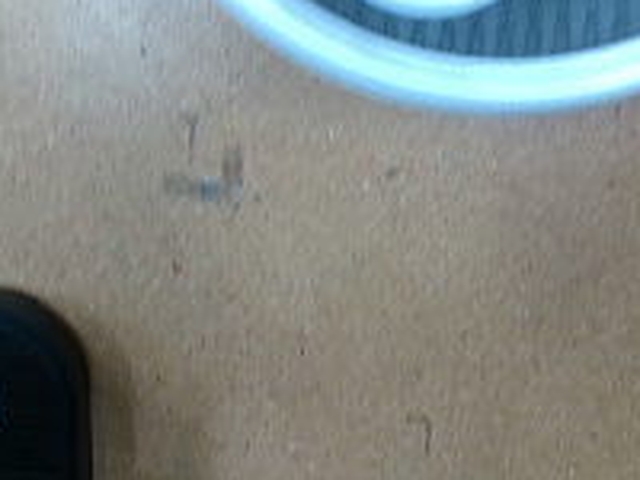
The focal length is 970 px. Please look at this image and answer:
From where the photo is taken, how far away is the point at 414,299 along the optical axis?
55.8 centimetres

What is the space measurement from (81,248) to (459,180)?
0.216 meters

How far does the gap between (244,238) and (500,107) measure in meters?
0.239

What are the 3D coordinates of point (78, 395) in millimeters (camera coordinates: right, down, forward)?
(-136, 87, 550)

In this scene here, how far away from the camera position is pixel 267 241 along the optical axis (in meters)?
0.552

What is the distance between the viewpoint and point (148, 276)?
22.01 inches

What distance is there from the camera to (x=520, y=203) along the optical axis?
54.2cm

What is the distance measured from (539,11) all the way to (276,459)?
33.7 centimetres

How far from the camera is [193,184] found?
0.545 meters

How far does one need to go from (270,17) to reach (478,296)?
0.267 m

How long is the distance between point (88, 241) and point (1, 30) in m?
0.124

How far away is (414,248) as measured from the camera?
1.806 feet

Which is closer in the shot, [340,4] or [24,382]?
[340,4]

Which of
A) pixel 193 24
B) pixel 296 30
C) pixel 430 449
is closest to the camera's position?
pixel 296 30

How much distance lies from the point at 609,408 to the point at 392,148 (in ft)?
0.648

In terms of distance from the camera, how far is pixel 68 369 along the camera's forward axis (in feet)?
1.784

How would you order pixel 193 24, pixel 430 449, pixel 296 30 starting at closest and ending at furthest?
pixel 296 30 < pixel 193 24 < pixel 430 449

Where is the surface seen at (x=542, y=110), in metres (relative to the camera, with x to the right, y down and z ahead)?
(0.078, -0.046, 0.345)

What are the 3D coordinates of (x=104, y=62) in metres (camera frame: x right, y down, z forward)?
(-0.117, -0.096, 0.529)

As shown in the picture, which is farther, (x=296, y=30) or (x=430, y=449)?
(x=430, y=449)

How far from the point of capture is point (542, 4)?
34.2 centimetres

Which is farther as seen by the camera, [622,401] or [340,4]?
[622,401]

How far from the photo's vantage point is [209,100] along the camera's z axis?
20.97 inches
